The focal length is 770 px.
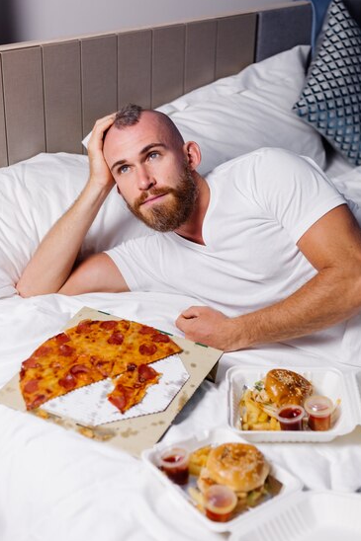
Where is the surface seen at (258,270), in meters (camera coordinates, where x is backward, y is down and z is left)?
(-1.75, 0.00, -0.18)

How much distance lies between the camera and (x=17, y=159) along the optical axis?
2.16 meters

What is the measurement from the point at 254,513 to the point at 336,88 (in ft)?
5.98

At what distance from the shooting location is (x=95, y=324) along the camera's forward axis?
1608mm

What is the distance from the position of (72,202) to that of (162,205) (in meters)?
0.37

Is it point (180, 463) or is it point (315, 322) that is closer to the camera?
point (180, 463)

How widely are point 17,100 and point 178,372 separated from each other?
99 cm

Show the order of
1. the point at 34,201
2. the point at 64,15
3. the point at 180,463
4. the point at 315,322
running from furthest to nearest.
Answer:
the point at 64,15, the point at 34,201, the point at 315,322, the point at 180,463

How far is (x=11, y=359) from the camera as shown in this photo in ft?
5.23

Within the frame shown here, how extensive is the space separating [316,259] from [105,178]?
1.88 feet

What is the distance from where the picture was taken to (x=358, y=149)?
2669 millimetres

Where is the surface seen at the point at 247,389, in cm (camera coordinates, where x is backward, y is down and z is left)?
(-150, 23, -13)

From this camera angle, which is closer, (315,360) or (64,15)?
(315,360)

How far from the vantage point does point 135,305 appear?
1.81 meters

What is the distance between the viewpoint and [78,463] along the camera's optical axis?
1.31m

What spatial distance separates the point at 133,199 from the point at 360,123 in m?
1.20

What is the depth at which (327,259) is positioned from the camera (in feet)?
5.21

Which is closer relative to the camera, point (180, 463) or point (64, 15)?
point (180, 463)

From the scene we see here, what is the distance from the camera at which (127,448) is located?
1.31m

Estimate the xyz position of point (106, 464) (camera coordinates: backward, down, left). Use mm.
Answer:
(-1301, 327, 125)

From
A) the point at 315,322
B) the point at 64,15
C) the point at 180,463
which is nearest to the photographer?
the point at 180,463

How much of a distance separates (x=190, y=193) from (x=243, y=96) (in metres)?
0.92

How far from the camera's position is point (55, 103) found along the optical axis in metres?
2.18
